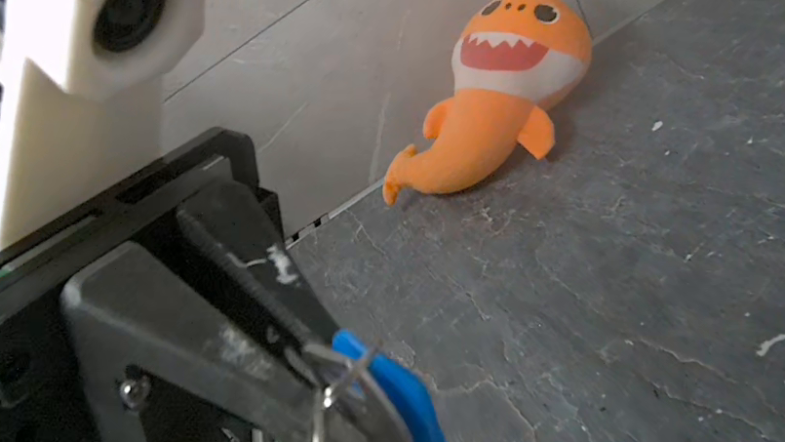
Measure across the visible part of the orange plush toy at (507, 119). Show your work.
Real size: about 9.7 cm
Edges: (455, 91), (553, 144)
Apparent size = sqrt((553 - 455)^2 + (144 - 91)^2) = 111 px
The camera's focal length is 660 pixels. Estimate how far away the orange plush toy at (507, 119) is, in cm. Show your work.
Distance = focal length * real size / apparent size = 660 * 9.7 / 111 = 57.7 cm
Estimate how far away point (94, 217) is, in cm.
17.6
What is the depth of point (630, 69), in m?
0.595
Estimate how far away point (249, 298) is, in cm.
16.0
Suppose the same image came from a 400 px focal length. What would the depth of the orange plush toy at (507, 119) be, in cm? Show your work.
Distance = focal length * real size / apparent size = 400 * 9.7 / 111 = 35.0 cm
